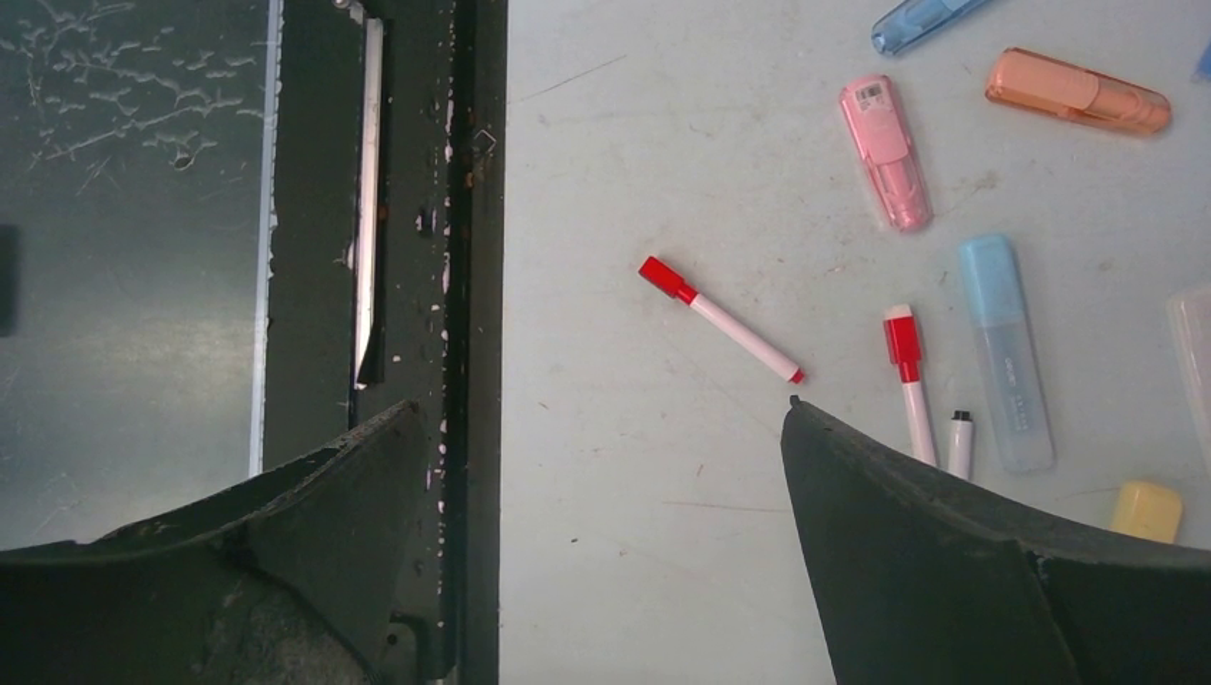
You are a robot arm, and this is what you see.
Prompt: I'm about to grab the orange highlighter at pixel <1040, 84>. How wide is it? Answer in centimeters. Reply in plain English.
Response: About 2.4 cm, judging by the image.

Prompt: What depth does the camera see the red-capped marker at pixel <666, 278> at? Answer in centimeters. Reply in plain English.
Response: 33.7 cm from the camera.

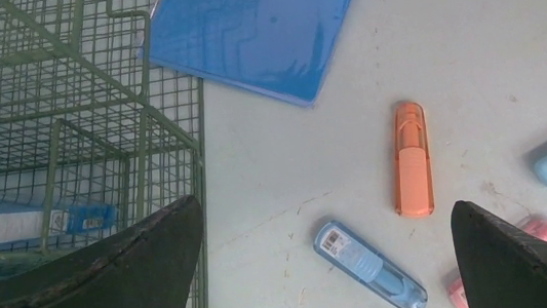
Prompt: What depth does the camera see the orange highlighter at pixel <415, 198> at? Answer in centimeters. Reply in plain English.
Response: 30.4 cm from the camera.

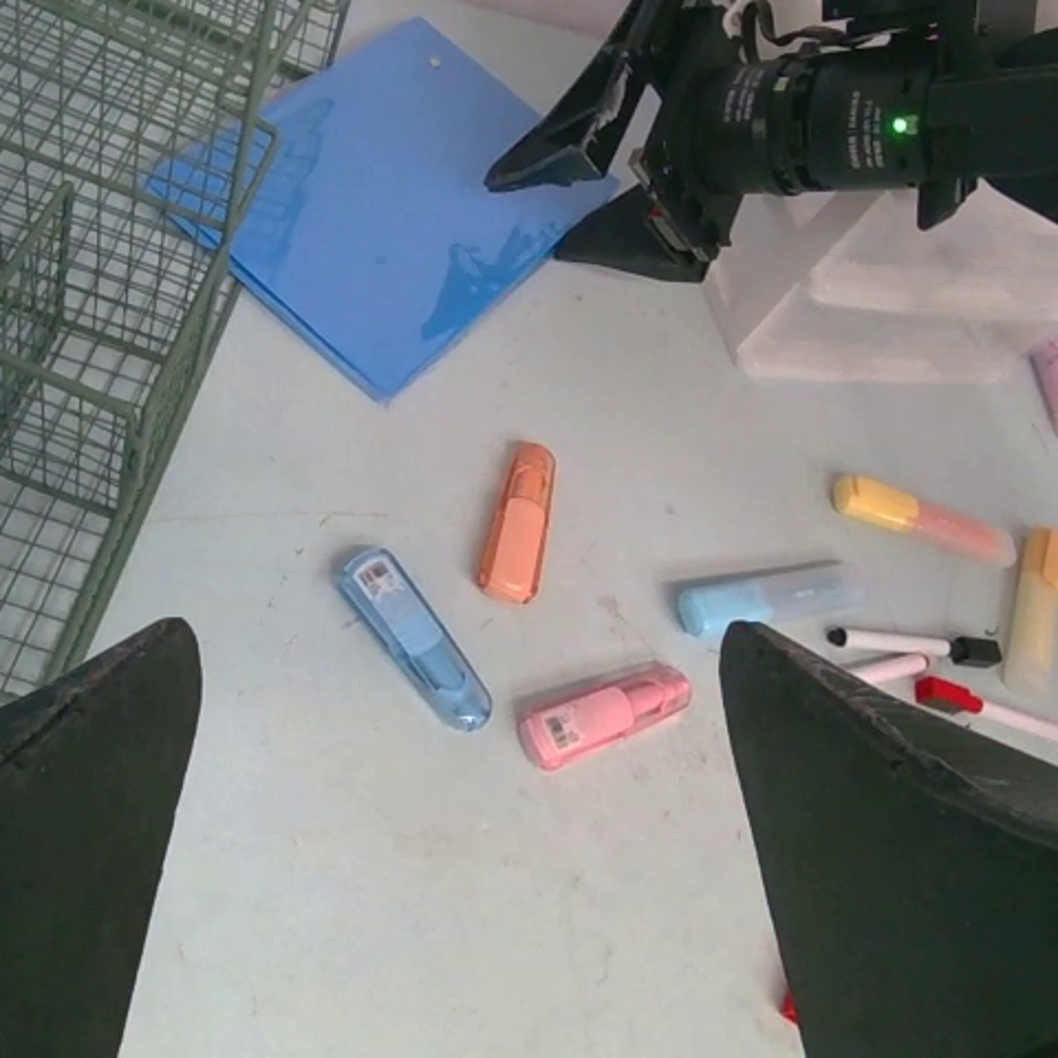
Prompt: What depth does the camera see the blue folder at pixel <384, 252> at? Answer in centimeters. Reply in plain English.
Response: 48.6 cm from the camera.

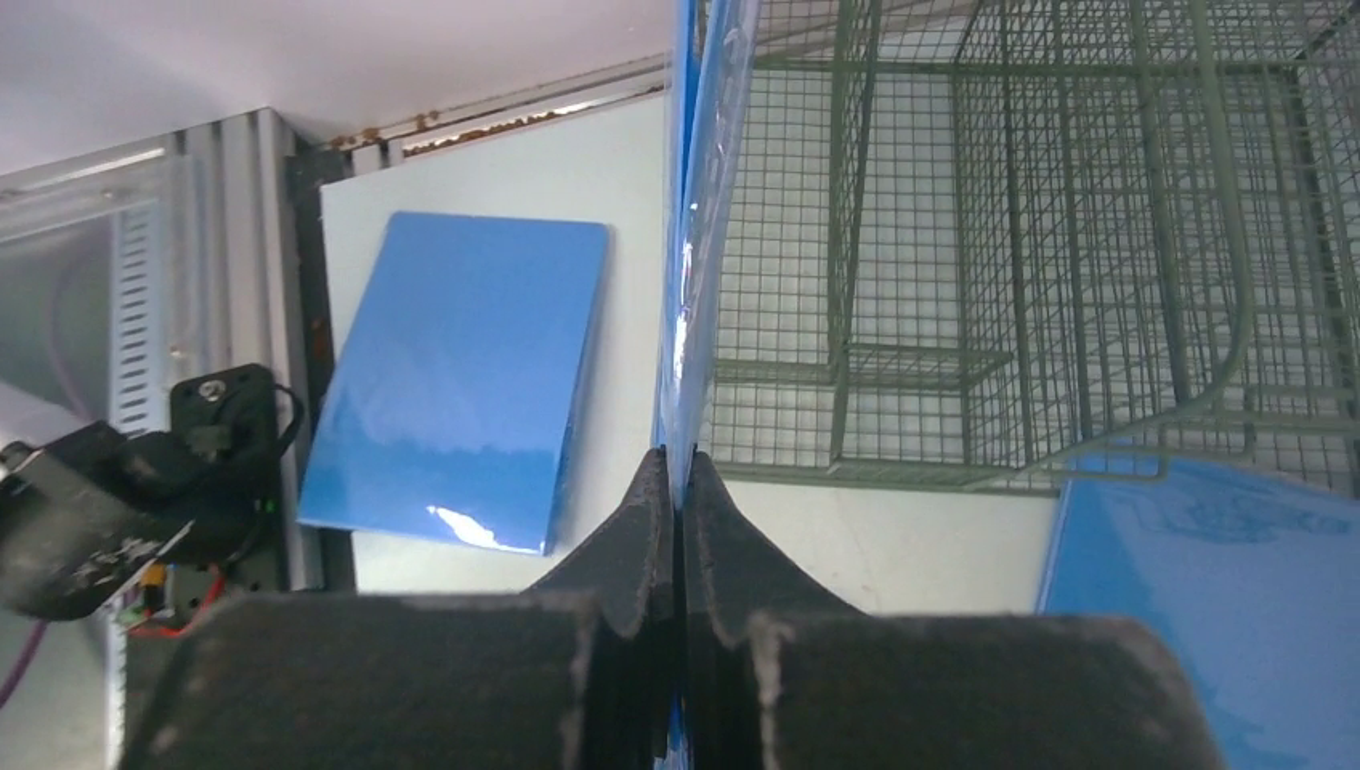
Prompt: What depth does the camera see the blue folder at pixel <441, 453> at? Answer in centimeters. Reply in plain English.
Response: 42.7 cm from the camera.

